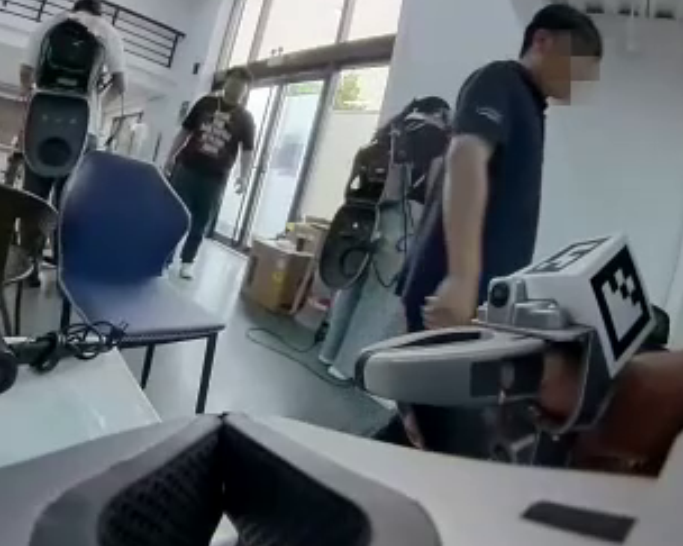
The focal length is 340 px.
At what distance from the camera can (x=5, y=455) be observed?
0.729 ft

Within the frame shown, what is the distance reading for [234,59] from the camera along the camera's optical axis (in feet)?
15.202

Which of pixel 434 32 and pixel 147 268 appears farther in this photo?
pixel 434 32

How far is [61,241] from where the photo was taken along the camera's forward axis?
0.717 meters

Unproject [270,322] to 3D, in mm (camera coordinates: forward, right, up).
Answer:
(2323, -470, -347)

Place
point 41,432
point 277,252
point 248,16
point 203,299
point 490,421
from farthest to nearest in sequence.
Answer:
point 248,16 > point 277,252 > point 203,299 > point 41,432 > point 490,421

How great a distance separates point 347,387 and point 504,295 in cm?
165.2

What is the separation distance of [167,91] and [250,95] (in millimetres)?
1955

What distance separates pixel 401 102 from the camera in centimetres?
279.3

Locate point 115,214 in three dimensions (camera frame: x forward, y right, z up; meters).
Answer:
(0.854, -0.668, 0.173)

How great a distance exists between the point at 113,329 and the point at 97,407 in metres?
0.156

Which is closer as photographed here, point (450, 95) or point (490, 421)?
point (490, 421)

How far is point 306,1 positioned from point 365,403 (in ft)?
15.806

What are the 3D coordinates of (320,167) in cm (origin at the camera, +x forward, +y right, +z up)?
(371.4, -19.6, 116.2)

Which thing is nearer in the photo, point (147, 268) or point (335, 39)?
point (147, 268)

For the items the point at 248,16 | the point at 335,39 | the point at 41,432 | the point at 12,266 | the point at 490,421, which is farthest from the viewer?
the point at 248,16

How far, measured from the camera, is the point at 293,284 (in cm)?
259.1

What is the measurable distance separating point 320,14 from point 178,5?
311.8cm

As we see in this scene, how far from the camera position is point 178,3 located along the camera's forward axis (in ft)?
14.875

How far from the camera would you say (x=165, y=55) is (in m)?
4.763

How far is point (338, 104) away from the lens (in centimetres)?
361.1

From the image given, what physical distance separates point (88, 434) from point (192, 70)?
6051 millimetres

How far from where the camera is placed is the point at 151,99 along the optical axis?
16.660ft
